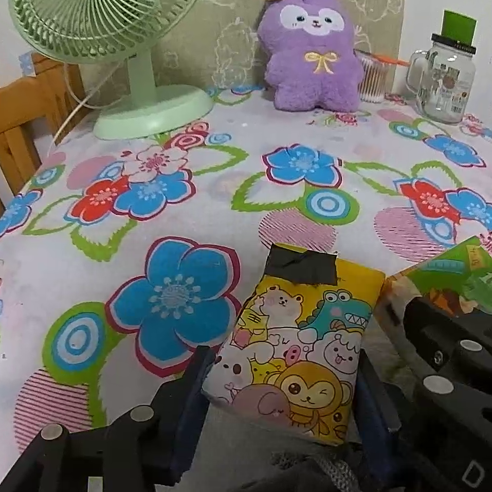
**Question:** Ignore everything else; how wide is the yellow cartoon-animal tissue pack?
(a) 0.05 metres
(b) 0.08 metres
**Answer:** a

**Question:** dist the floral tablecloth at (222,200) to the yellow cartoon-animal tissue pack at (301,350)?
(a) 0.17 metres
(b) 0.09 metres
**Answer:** a

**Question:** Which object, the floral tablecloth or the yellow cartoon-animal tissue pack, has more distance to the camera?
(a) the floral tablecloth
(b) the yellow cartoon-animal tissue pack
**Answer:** a

